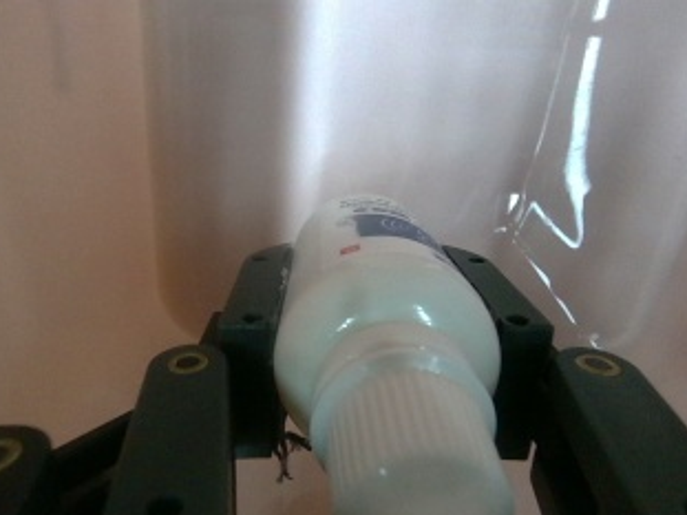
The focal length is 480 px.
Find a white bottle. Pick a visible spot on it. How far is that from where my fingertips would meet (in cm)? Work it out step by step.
Where the fingertips would meet: pixel (352, 301), depth ≈ 11.2 cm
White bottle: pixel (385, 354), depth ≈ 6.4 cm
Forward = object depth - fingertip depth = 6.4 - 11.2 = -4.8 cm
Right of the fingertips ≈ 0.1 cm
Down from the fingertips ≈ 0.4 cm
Total distance = sqrt(forward^2 + right^2 + down^2) = sqrt((-4.8)^2 + 0.1^2 + 0.4^2) = 4.8 cm
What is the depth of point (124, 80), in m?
0.11
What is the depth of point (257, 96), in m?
0.12
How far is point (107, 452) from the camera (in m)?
0.07
